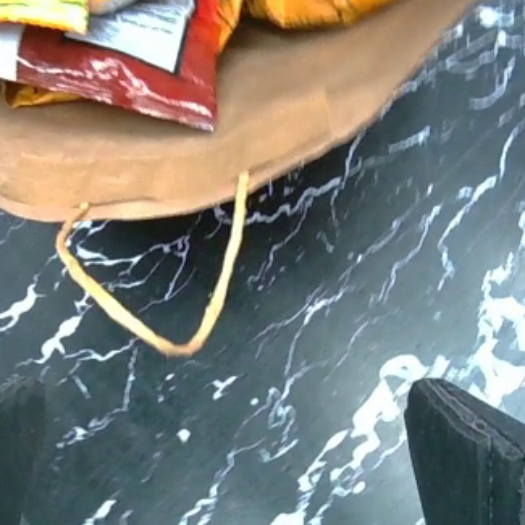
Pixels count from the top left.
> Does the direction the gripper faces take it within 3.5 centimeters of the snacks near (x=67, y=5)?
No
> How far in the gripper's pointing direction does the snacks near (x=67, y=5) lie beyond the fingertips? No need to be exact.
About 18 centimeters, forward only.
